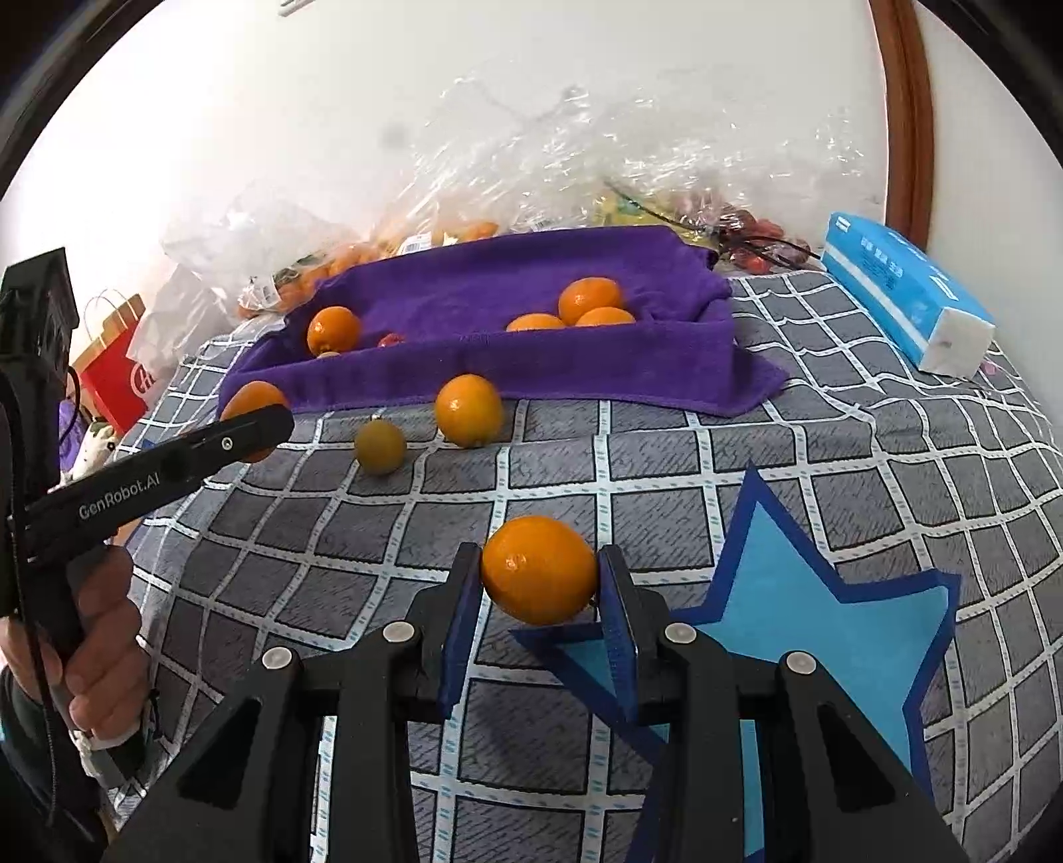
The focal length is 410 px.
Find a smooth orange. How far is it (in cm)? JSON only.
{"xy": [537, 567], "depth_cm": 10.1}
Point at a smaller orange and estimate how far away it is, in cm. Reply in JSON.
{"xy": [333, 328], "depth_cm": 26.4}
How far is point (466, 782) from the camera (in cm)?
8.8
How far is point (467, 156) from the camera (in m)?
0.38
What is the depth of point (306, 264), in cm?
41.3
